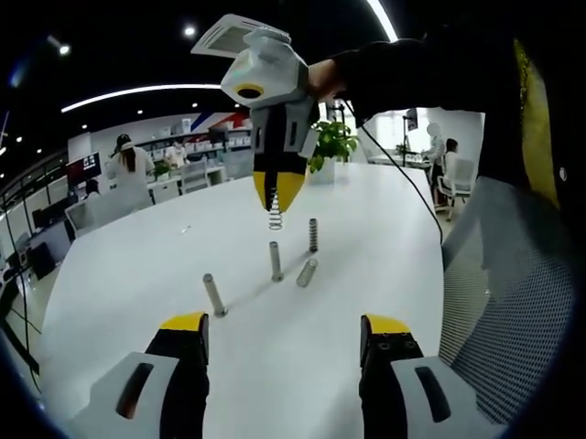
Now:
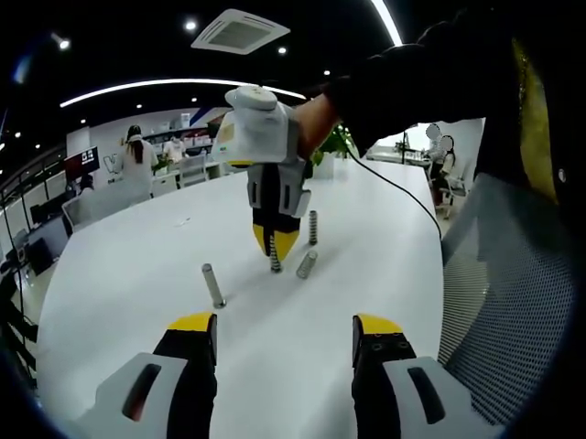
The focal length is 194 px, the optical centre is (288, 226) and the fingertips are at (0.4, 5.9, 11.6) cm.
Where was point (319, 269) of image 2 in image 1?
[320, 276]
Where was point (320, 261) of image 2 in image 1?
[321, 268]
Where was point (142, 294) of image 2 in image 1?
[144, 302]
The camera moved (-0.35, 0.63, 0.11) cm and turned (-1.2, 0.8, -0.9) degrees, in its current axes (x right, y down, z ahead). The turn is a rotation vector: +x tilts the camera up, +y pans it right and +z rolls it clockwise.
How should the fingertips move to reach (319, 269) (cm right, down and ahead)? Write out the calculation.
Match in image 1: (320, 276)
Lens distortion: small
Without the rotation = (320, 276) rotated by (1.2, -0.8, 0.9) degrees = (316, 272)
Shift in x = 316 - 319 = -3 px, too small to triangulate
Depth ≈ 27.1 cm
Right of the camera ≈ 4.4 cm
Down from the camera ≈ 6.2 cm
Offset = (right, down, depth) - fingertips = (4.4, 6.2, 27.1) - (0.4, 5.9, 11.6) = (4.0, 0.3, 15.5) cm
Would closing now pinch that exact spot? no
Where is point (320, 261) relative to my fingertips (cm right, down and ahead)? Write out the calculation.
Match in image 1: (321, 268)
Lens distortion: small
Without the rotation = (321, 268) rotated by (1.2, -0.8, 0.9) degrees = (317, 264)
Shift in x = 317 - 320 = -3 px, too small to triangulate
Depth ≈ 29.1 cm
Right of the camera = (x - centre x) * depth / focal length = (320 - 288) * 29.1 / 194 = 4.8 cm
Down from the camera = (y - centre y) * depth / focal length = (261 - 226) * 29.1 / 194 = 5.2 cm
Offset = (right, down, depth) - fingertips = (4.8, 5.2, 29.1) - (0.4, 5.9, 11.6) = (4.4, -0.7, 17.5) cm
Would closing now pinch that exact spot? no
